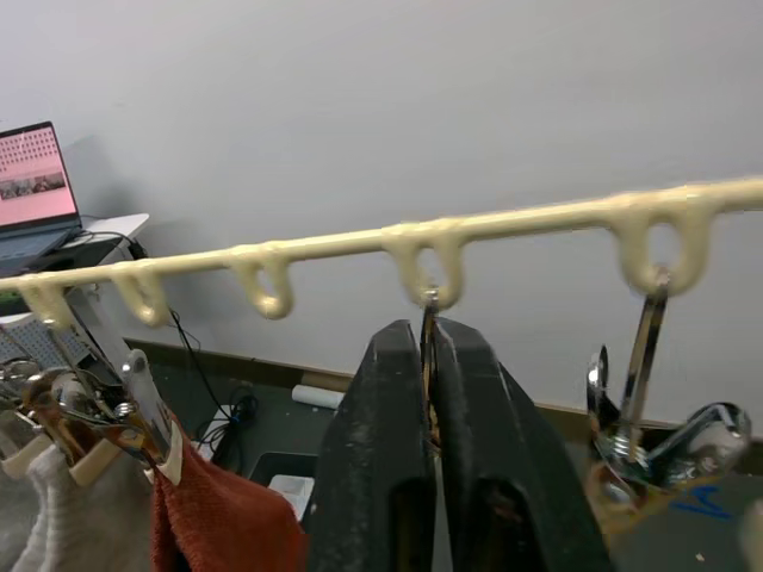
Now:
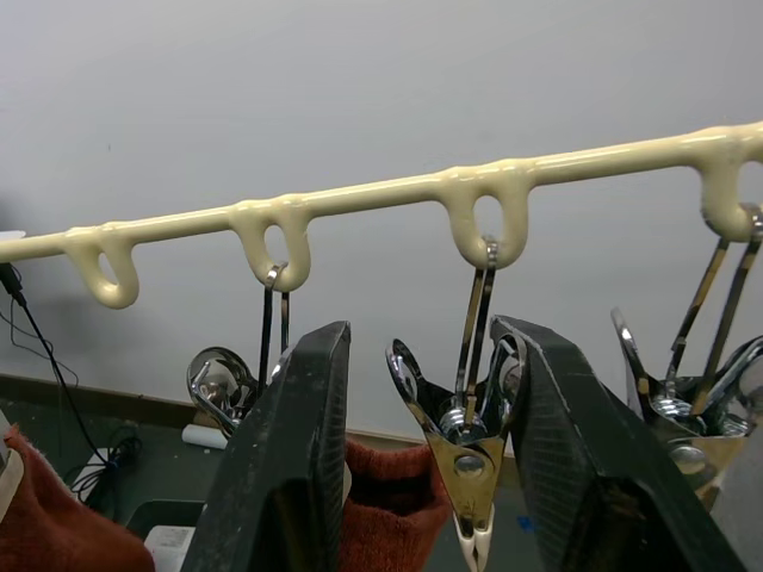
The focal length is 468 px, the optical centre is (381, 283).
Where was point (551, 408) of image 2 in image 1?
on the gripper
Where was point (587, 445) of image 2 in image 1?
on the gripper
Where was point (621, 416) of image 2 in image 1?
on the gripper
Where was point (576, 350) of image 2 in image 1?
on the gripper
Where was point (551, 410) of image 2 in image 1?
on the gripper
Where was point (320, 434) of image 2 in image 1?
on the gripper
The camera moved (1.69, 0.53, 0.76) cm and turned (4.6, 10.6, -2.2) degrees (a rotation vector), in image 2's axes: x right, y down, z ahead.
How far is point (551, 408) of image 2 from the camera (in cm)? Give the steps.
Same point in image 1: it moves with the camera, so can't triangulate
Estimated depth ≈ 7.3 cm
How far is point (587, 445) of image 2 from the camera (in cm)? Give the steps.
Same point in image 1: it moves with the camera, so can't triangulate
Estimated depth ≈ 6.2 cm
